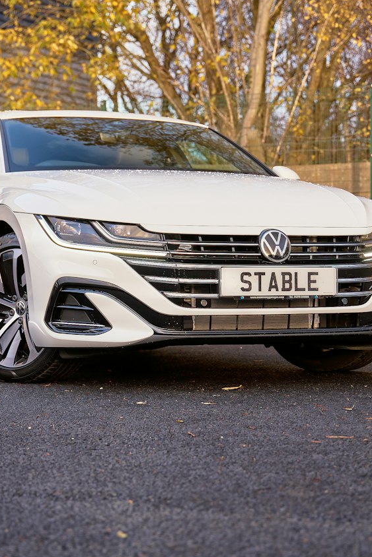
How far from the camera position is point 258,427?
4672mm

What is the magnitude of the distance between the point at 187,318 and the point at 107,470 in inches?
72.4

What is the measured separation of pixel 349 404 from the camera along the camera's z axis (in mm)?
5364

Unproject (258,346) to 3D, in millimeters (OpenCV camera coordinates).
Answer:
(563, 525, 9126)

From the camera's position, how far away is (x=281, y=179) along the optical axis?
264 inches

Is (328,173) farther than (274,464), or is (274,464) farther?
(328,173)

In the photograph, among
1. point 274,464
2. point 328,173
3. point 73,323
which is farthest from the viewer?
point 328,173

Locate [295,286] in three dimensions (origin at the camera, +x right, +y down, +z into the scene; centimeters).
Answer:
(54, 4, 575)

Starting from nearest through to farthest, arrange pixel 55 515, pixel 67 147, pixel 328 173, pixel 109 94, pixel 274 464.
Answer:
pixel 55 515, pixel 274 464, pixel 67 147, pixel 328 173, pixel 109 94

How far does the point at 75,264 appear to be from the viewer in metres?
5.55

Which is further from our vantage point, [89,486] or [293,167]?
[293,167]

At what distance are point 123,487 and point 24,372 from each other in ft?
8.31

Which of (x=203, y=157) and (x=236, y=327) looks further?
(x=203, y=157)

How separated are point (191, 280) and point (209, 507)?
240 centimetres

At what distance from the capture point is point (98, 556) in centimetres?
278

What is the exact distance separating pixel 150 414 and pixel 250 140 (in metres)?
9.28

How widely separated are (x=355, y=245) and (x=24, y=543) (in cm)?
344

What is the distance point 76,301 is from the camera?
5.59 meters

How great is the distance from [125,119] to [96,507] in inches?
178

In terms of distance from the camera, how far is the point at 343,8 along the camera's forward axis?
15190mm

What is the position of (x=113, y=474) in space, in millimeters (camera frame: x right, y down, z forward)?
(-233, 628, 3754)

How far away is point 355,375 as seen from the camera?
662 centimetres

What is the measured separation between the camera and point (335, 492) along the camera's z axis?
3473 millimetres
